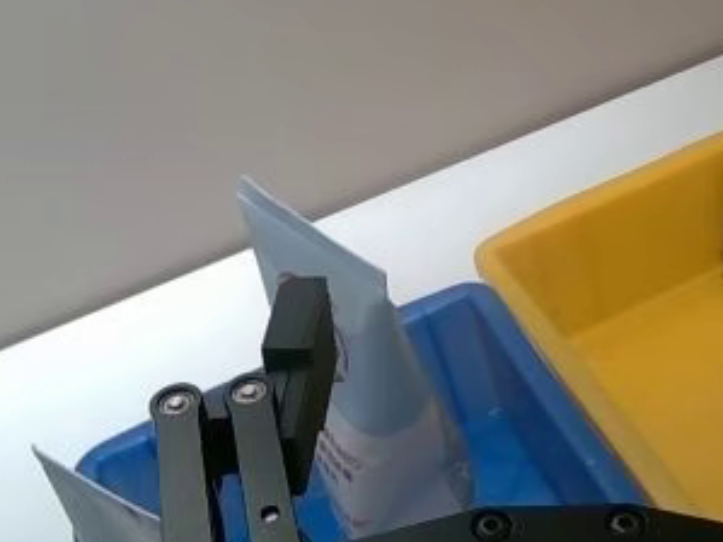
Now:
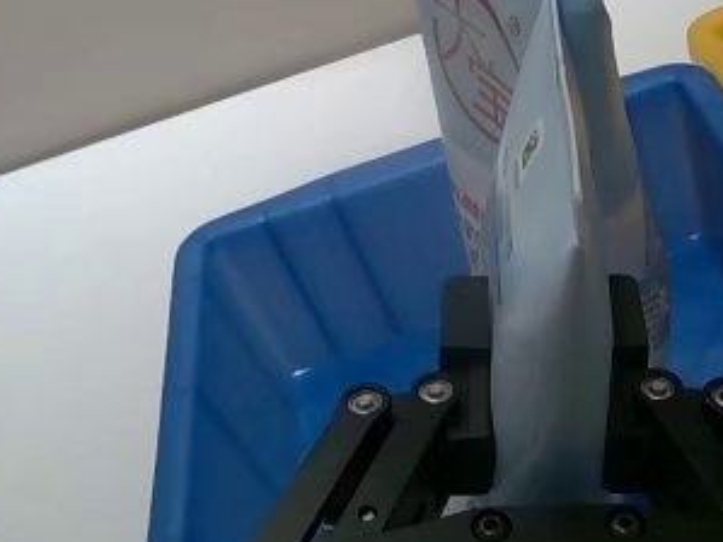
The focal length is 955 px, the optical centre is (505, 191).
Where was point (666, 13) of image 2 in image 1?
[461, 219]
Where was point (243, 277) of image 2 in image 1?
[134, 486]
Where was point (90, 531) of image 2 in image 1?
out of view
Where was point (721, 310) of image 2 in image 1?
[517, 469]
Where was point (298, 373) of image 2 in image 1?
out of view
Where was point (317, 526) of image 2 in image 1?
on the gripper
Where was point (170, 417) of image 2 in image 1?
out of view
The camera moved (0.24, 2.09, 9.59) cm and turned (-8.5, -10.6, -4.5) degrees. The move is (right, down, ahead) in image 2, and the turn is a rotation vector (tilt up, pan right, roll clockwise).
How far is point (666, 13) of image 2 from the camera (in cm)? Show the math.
Same point in image 1: (461, 219)
Lens distortion: small
Corrected for the turn = (461, 219) rotated by (8.5, 10.6, 4.5) degrees = (643, 80)
Shift in y = 80 - 13 = 67 px
Pixels from centre = 80 - 191 = -111 px
Depth = (focal length * move down - pixels from centre * move ahead) / shift = (955 * 2.09 - (-111) * 9.59) / 67 = (1995.95 - (-1064.49)) / 67 = 3060.44 / 67 = 45.7 cm
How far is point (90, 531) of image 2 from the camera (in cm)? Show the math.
Same point in image 1: out of view, so can't triangulate
Estimated depth ≈ 30.4 cm
